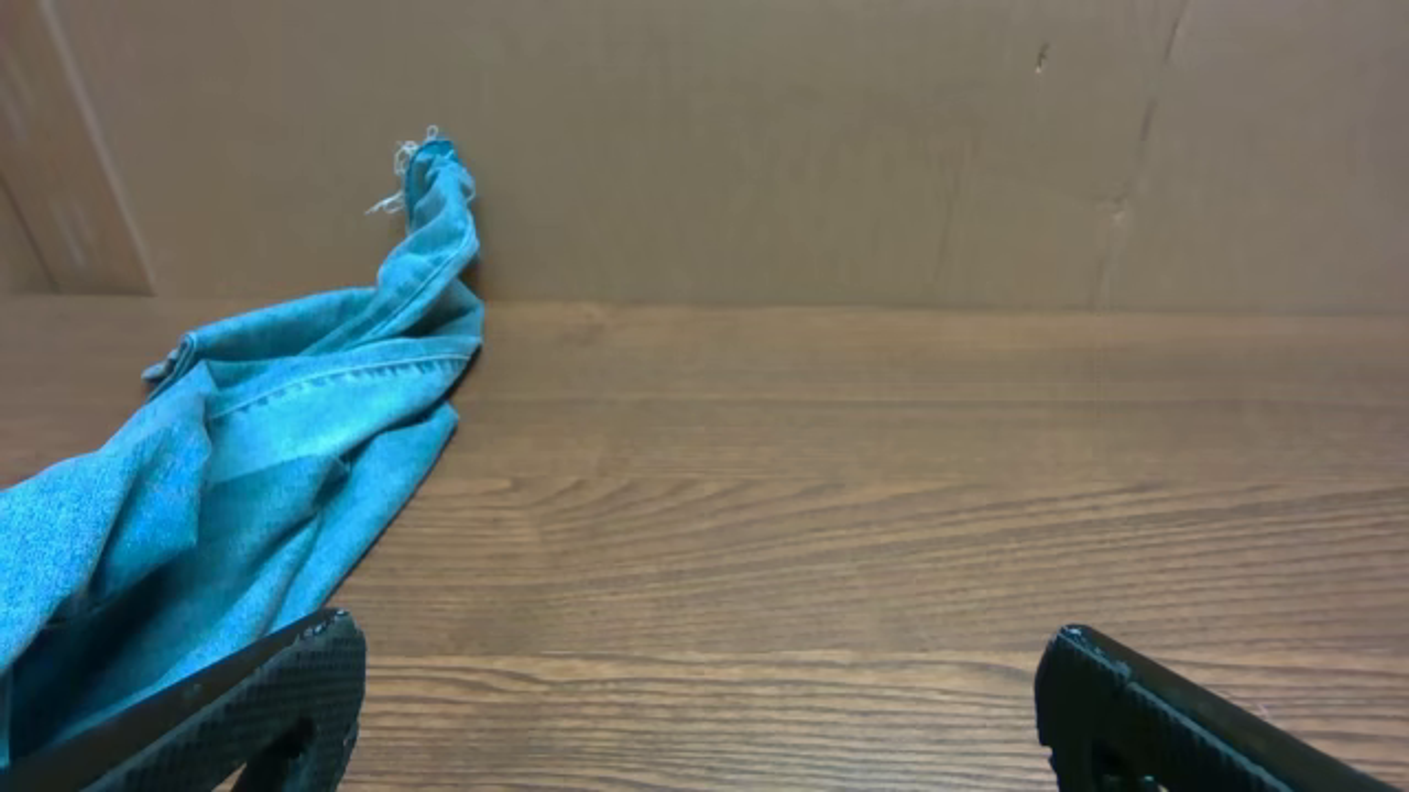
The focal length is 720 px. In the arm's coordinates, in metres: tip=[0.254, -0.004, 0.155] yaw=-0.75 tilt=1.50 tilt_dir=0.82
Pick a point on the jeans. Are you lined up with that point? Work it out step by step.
Jeans: at (188, 535)
Spot straight below the gripper: below the image
Error right in the image ≈ -0.178 m
Error up in the image ≈ 0.125 m
Image right, in the arm's axes = (cos(yaw), sin(yaw)) = (cos(-0.75), sin(-0.75)) = (0.732, -0.682)
Image up, in the arm's axes = (-sin(yaw), cos(yaw)) = (0.682, 0.732)
Move = error right × image right + error up × image up = -0.178 × (0.732, -0.682) + 0.125 × (0.682, 0.732) = (-0.045, 0.213) m
Goal = tip + move = (0.254, -0.004) + (-0.045, 0.213) = (0.209, 0.209) m
Length of the move = √((-0.045)² + 0.213²) = 0.218 m
Lined up (within 0.02 m)? 0.218 ≥ 0.02, so no
